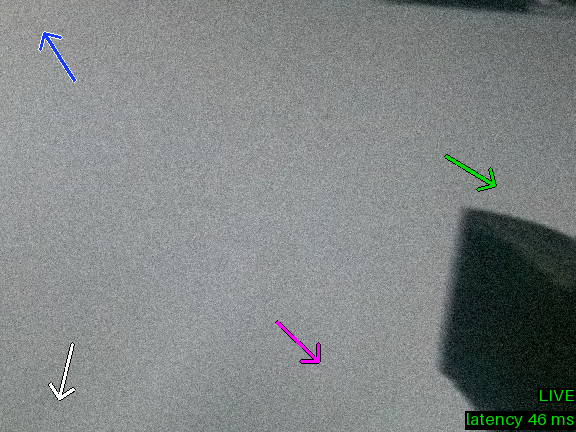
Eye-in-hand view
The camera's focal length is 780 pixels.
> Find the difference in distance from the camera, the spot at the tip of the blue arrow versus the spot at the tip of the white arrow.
3.1 inches more distance.
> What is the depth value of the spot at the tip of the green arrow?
The depth is 10.1 inches.
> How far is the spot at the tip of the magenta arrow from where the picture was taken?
Somewhere near 8.2 inches.
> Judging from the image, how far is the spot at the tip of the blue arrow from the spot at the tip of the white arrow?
Around 5.4 inches, point to point.
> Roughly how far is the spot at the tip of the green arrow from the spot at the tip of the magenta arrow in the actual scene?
Straight line: 3.4 inches.
